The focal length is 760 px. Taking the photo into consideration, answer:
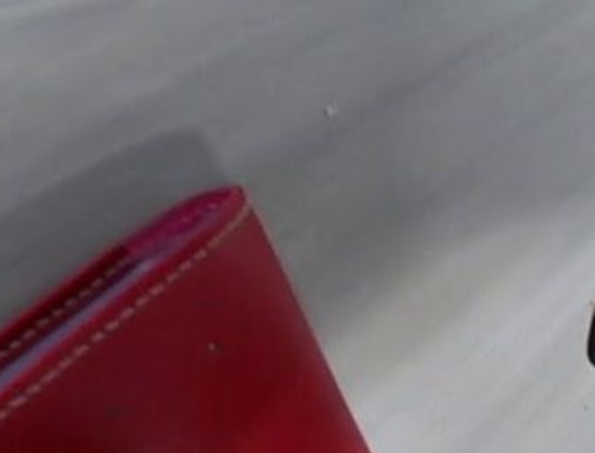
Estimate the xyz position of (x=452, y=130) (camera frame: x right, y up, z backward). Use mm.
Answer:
(36, 23, -176)

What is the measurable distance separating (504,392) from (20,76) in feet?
0.464

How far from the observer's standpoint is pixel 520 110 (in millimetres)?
190

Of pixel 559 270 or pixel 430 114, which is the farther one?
pixel 559 270

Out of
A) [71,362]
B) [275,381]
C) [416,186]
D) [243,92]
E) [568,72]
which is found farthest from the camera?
[568,72]

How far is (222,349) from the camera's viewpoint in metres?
0.113

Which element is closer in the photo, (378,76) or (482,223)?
(378,76)

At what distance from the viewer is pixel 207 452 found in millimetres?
109

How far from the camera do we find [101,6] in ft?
0.415

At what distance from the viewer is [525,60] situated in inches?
7.52

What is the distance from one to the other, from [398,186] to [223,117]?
4.5 cm

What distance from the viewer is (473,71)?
179mm

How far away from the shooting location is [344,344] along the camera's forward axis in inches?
6.28

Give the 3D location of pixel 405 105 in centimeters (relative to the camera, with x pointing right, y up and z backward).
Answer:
(2.4, 2.7, -16.7)

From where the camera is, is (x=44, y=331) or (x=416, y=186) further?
(x=416, y=186)

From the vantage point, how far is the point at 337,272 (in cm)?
15.8

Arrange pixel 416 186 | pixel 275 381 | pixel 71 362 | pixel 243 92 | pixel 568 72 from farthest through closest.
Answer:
pixel 568 72 → pixel 416 186 → pixel 243 92 → pixel 275 381 → pixel 71 362

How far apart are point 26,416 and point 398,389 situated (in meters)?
0.097

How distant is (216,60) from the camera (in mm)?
140

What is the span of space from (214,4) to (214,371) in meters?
0.070

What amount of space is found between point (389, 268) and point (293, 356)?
51 millimetres

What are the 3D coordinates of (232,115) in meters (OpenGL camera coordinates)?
(-0.012, 0.021, -0.143)

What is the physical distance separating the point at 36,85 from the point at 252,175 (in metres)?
0.045
